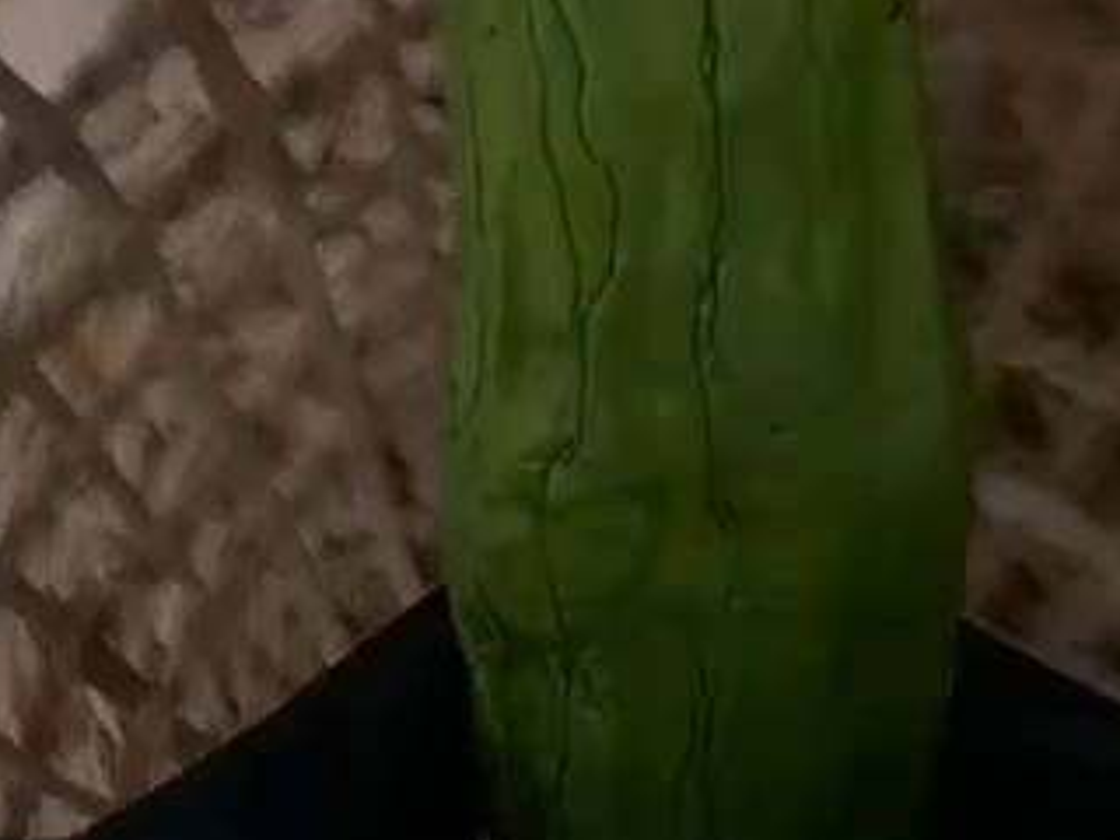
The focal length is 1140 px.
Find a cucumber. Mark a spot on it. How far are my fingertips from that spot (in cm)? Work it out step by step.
Where the fingertips would meet: at (688, 641), depth ≈ 11.0 cm
Cucumber: at (708, 390), depth ≈ 7.3 cm
Forward = object depth − fingertip depth = 7.3 − 11.0 = -3.7 cm
Right of the fingertips ≈ -0.2 cm
Down from the fingertips ≈ -2.2 cm
Distance = √(forward² + right² + down²) = √((-3.7)² + (-0.2)² + (-2.2)²) = 4.3 cm
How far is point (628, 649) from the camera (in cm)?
7.8
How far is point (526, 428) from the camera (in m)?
0.07
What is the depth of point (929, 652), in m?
0.08
